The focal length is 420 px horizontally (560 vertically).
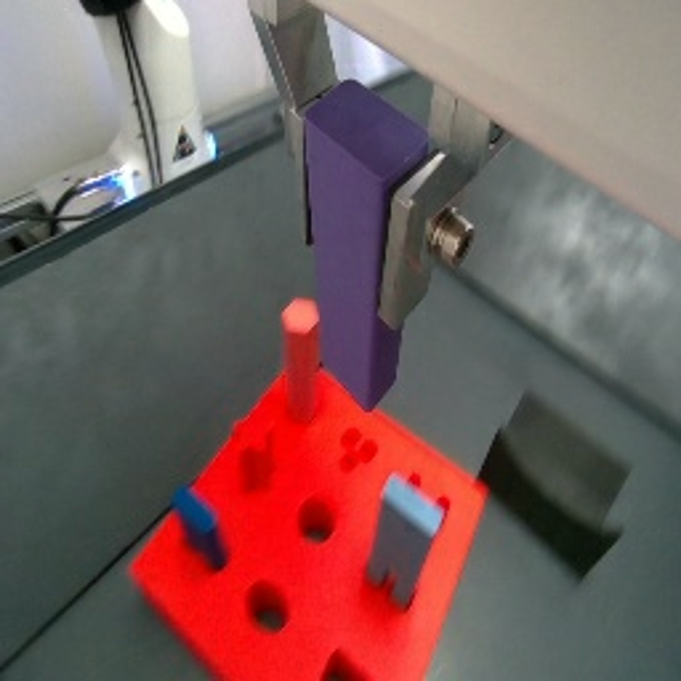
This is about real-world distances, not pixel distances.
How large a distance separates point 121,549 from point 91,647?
63 mm

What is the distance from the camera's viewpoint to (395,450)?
1.374 feet

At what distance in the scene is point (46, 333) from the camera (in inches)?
14.43

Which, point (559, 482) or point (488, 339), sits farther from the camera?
point (488, 339)

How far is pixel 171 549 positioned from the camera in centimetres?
35.3

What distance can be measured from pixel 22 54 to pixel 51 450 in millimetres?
595

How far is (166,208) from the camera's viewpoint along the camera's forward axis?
432 millimetres

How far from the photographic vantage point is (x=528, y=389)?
1.773 ft

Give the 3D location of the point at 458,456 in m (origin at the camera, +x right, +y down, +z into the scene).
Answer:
(0.146, 0.098, 0.480)

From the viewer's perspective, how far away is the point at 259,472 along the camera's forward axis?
37.2cm

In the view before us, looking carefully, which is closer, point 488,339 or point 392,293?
point 392,293

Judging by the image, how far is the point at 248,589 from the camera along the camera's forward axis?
0.340 metres

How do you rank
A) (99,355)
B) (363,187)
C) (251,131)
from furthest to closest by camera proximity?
1. (251,131)
2. (99,355)
3. (363,187)

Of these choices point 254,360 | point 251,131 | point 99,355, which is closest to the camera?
point 99,355

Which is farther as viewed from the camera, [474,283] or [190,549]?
[474,283]

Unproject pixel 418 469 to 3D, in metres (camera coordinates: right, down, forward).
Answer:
(0.085, 0.093, 0.409)

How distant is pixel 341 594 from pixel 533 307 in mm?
426

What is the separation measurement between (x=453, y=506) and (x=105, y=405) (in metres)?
0.336

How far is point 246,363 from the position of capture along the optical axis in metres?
0.476

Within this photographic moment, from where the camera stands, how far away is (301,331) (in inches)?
14.20

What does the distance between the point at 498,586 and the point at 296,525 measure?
20.4 centimetres

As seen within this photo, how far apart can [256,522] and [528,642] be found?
26.0 cm

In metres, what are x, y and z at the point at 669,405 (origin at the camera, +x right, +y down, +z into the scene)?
(0.420, 0.058, 0.515)
